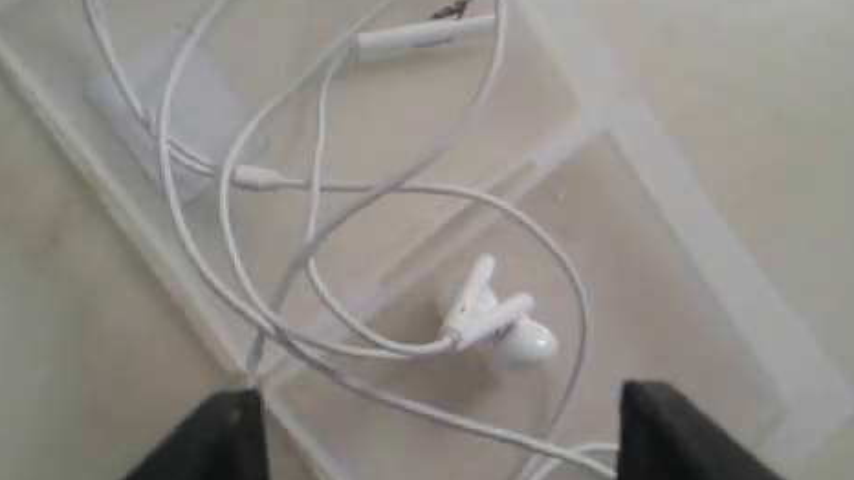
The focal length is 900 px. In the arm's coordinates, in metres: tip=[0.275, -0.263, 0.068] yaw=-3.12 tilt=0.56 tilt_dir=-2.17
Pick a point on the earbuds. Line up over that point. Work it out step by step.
Earbuds: at (499, 328)
Spot straight below the gripper: (310, 388)
Error right in the image ≈ 0.043 m
Error up in the image ≈ 0.012 m
Image right, in the arm's axes = (cos(yaw), sin(yaw)) = (cos(-3.12), sin(-3.12)) = (-1.000, -0.022)
Image up, in the arm's axes = (-sin(yaw), cos(yaw)) = (0.022, -1.000)
Move = error right × image right + error up × image up = 0.043 × (-1.000, -0.022) + 0.012 × (0.022, -1.000) = (-0.043, -0.013) m
Goal = tip + move = (0.275, -0.263) + (-0.043, -0.013) = (0.232, -0.276) m
Distance to move = √((-0.043)² + (-0.013)²) = 0.045 m
Lined up before the move (within 0.02 m)? 0.045 ≥ 0.02, so no
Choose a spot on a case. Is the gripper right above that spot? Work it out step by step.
Case: at (710, 290)
Spot straight below the gripper: (310, 388)
Error right in the image ≈ 0.101 m
Error up in the image ≈ 0.021 m
Image right, in the arm's axes = (cos(yaw), sin(yaw)) = (cos(-3.12), sin(-3.12)) = (-1.000, -0.022)
Image up, in the arm's axes = (-sin(yaw), cos(yaw)) = (0.022, -1.000)
Move = error right × image right + error up × image up = 0.101 × (-1.000, -0.022) + 0.021 × (0.022, -1.000) = (-0.101, -0.023) m
Goal = tip + move = (0.275, -0.263) + (-0.101, -0.023) = (0.174, -0.286) m
Distance to move = √((-0.101)² + (-0.023)²) = 0.104 m
Lined up (within 0.02 m)? 0.104 ≥ 0.02, so no
